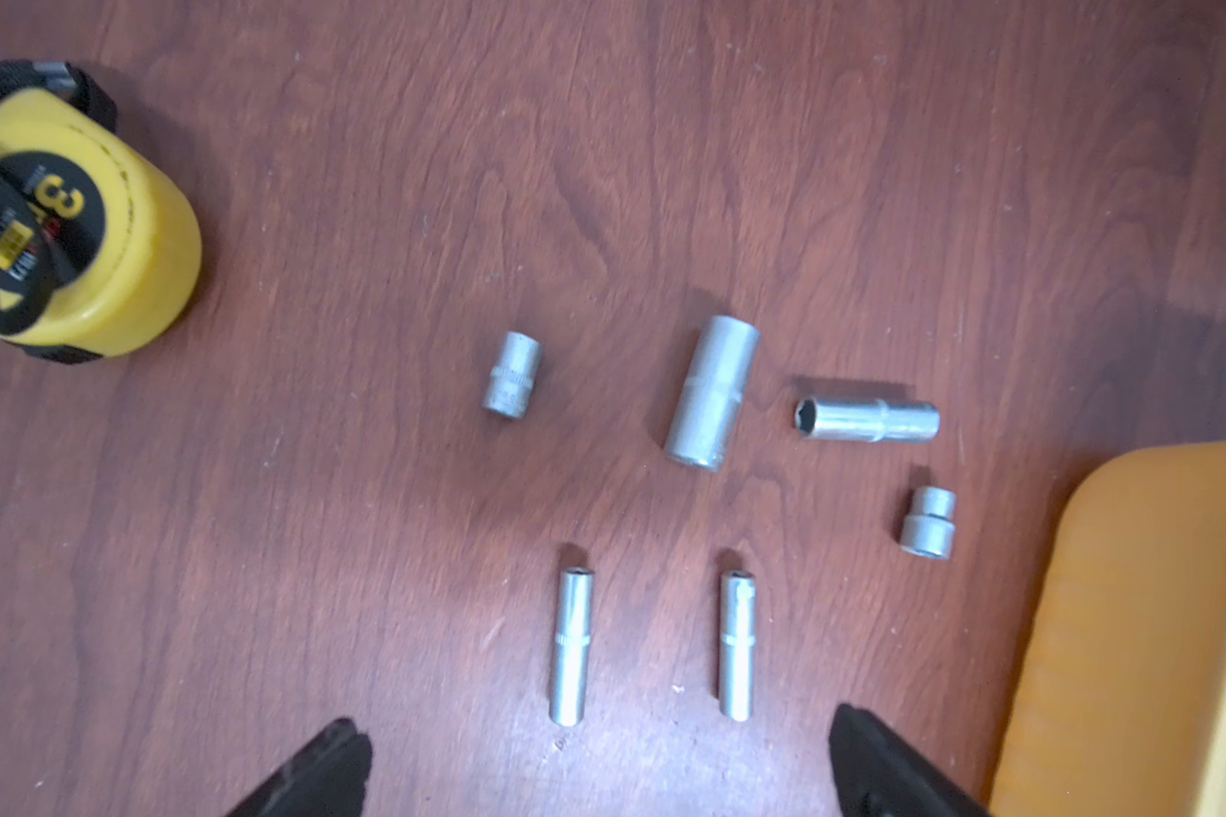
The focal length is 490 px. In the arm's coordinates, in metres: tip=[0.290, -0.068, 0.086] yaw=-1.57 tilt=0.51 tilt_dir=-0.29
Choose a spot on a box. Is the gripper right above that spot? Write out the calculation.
Box: at (1157, 628)
Spot straight below the gripper: (575, 617)
Offset right in the image ≈ 0.178 m
Offset up in the image ≈ -0.003 m
Image right, in the arm's axes = (cos(yaw), sin(yaw)) = (cos(-1.57), sin(-1.57)) = (0.001, -1.000)
Image up, in the arm's axes = (-sin(yaw), cos(yaw)) = (1.000, 0.001)
Move = offset right × image right + offset up × image up = 0.178 × (0.001, -1.000) + (-0.003) × (1.000, 0.001) = (-0.003, -0.178) m
New position = tip + move = (0.290, -0.068) + (-0.003, -0.178) = (0.287, -0.246) m
Length of the move = √((-0.003)² + (-0.178)²) = 0.178 m
Lined up (within 0.02 m)? 0.178 ≥ 0.02, so no
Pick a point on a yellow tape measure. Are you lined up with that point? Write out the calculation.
Yellow tape measure: at (43, 227)
Spot straight below the gripper: (575, 617)
Offset right in the image ≈ -0.133 m
Offset up in the image ≈ 0.103 m
Image right, in the arm's axes = (cos(yaw), sin(yaw)) = (cos(-1.57), sin(-1.57)) = (0.001, -1.000)
Image up, in the arm's axes = (-sin(yaw), cos(yaw)) = (1.000, 0.001)
Move = offset right × image right + offset up × image up = -0.133 × (0.001, -1.000) + 0.103 × (1.000, 0.001) = (0.103, 0.133) m
New position = tip + move = (0.290, -0.068) + (0.103, 0.133) = (0.393, 0.065) m
Length of the move = √(0.103² + 0.133²) = 0.168 m
Lined up (within 0.02 m)? 0.168 ≥ 0.02, so no
